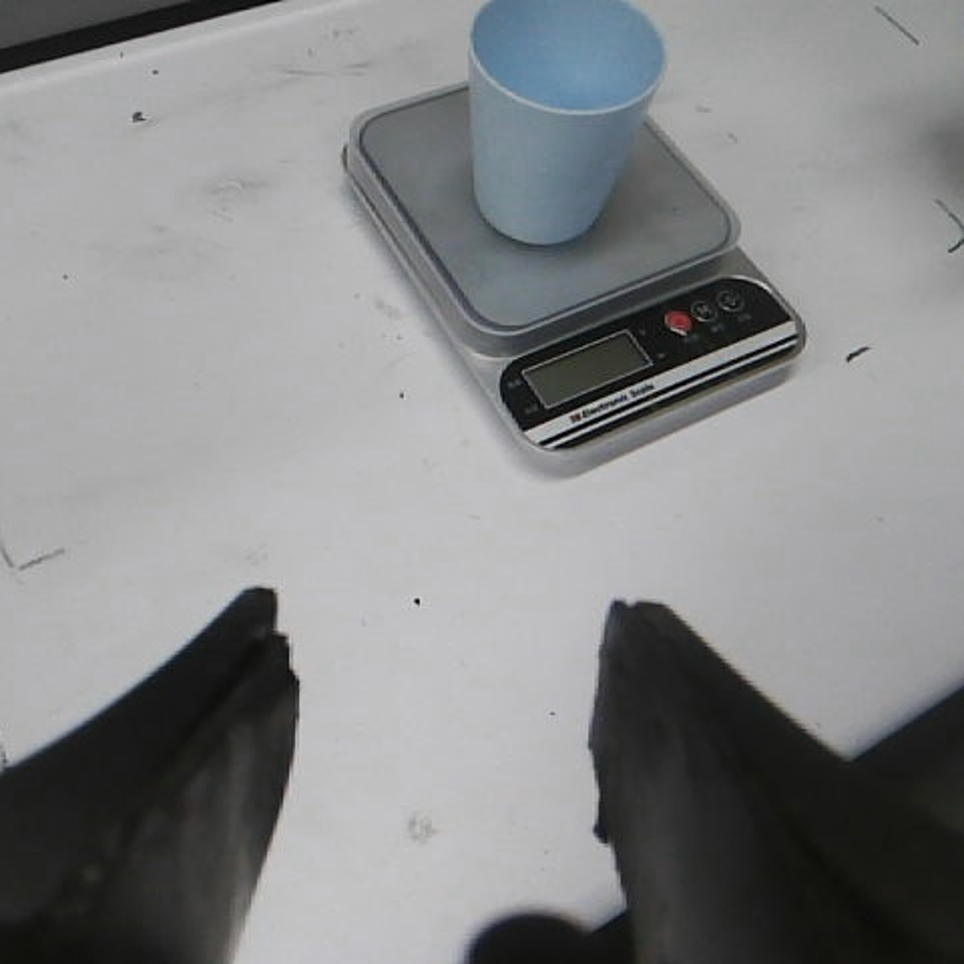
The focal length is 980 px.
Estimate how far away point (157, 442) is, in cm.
40.6
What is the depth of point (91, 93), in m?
0.514
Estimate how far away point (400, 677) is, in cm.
36.0
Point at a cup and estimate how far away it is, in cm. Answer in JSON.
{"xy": [561, 121], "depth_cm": 35.6}
